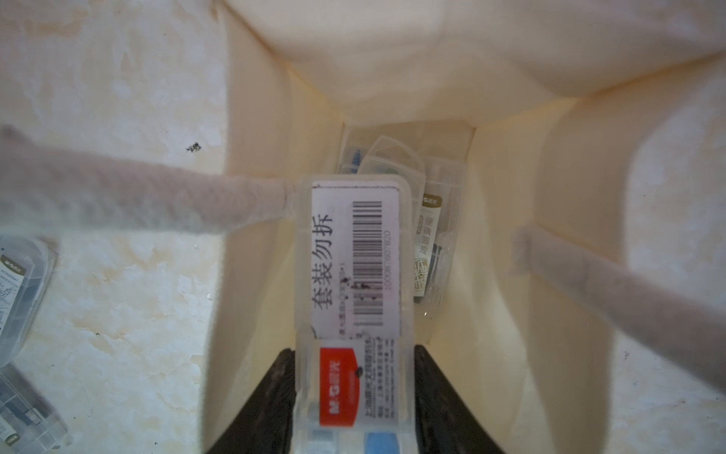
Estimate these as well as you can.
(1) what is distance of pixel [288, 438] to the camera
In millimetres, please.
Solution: Estimated at 79 mm.
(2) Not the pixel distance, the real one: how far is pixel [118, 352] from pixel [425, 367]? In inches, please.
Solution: My estimate is 12.6 in.
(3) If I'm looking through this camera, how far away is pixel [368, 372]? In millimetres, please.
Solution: It's roughly 72 mm from the lens.
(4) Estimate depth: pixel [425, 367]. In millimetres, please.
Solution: Somewhere near 81 mm.
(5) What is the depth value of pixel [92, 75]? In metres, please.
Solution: I'd estimate 0.216 m.
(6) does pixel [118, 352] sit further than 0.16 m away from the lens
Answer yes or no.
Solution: yes
